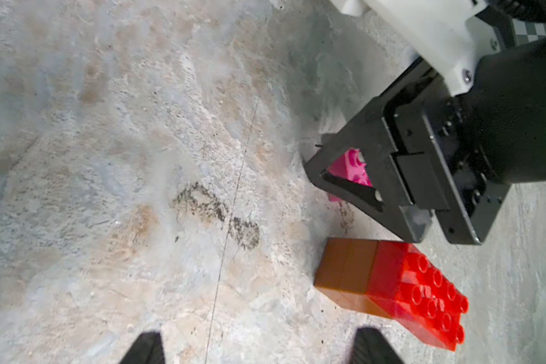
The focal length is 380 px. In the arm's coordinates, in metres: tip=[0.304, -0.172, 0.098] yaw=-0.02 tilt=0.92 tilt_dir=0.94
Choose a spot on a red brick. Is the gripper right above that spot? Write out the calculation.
Red brick: at (407, 294)
Where the gripper would land: (132, 297)
Error right in the image: about 0.124 m
Error up in the image: about -0.005 m
Image right, in the arm's axes = (cos(yaw), sin(yaw)) = (cos(-0.02), sin(-0.02)) = (1.000, -0.020)
Image up, in the arm's axes = (-sin(yaw), cos(yaw)) = (0.020, 1.000)
Move = error right * image right + error up * image up = 0.124 * (1.000, -0.020) + (-0.005) * (0.020, 1.000) = (0.124, -0.007) m
Target = tip + move = (0.304, -0.172) + (0.124, -0.007) = (0.428, -0.179) m
Distance to move = sqrt(0.124^2 + (-0.007)^2) = 0.124 m
Lined up (within 0.02 m)? 0.124 >= 0.02, so no
